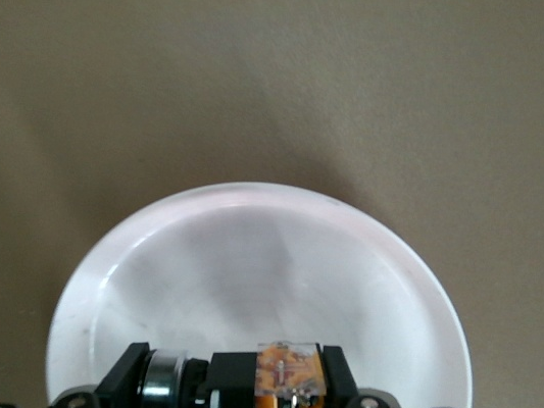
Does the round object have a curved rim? Yes, it does.
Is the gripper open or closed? It can't be determined, because no fingers or jaws are clearly visible.
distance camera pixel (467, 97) About 16.9 centimeters
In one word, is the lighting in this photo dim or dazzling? Dim
